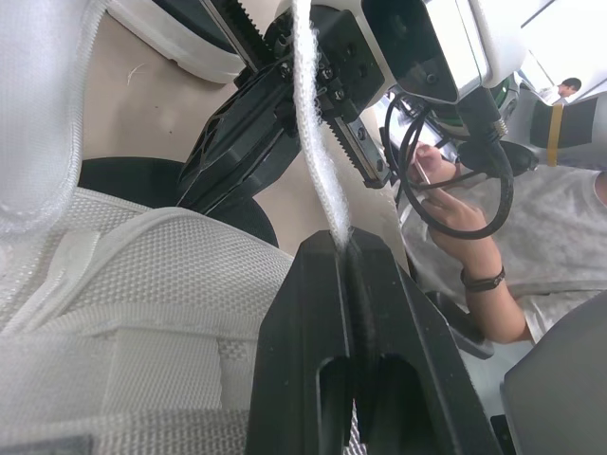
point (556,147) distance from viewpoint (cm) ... 29.5
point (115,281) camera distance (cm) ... 9.1
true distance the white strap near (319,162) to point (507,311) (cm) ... 77.2
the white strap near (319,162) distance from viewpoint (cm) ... 8.9
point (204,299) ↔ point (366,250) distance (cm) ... 4.6
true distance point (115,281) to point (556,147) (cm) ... 32.7
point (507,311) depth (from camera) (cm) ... 73.0
